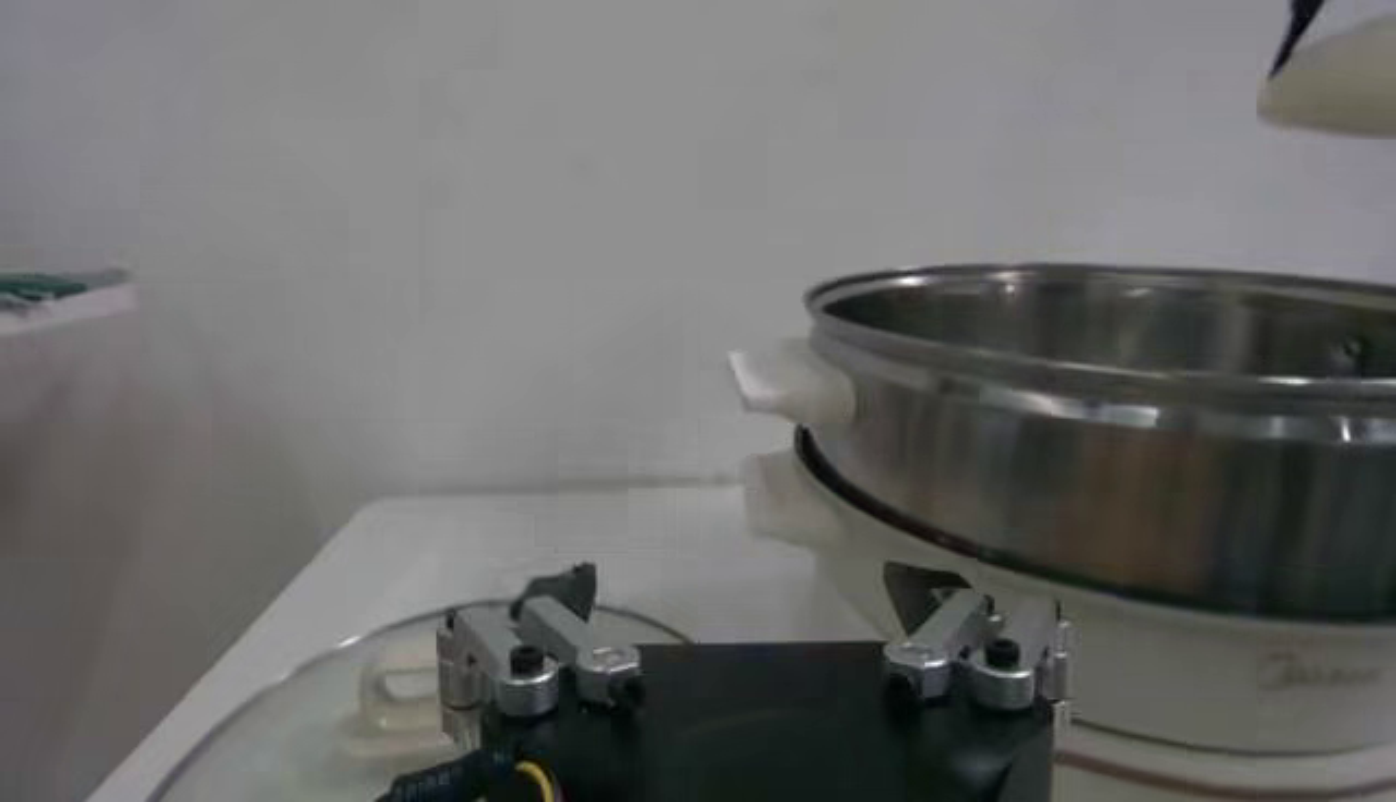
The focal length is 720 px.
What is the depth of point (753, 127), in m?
0.59
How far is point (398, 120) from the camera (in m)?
0.58
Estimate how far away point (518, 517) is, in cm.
61.6
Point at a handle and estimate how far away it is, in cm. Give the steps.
Position in the image: (792, 384)
Endpoints: (738, 383), (851, 383)
Span in the image = 851 - 738 = 113 px
True span: about 4.7 cm
Distance = focal length * true span / span in the image = 720 * 4.7 / 113 = 29.9 cm
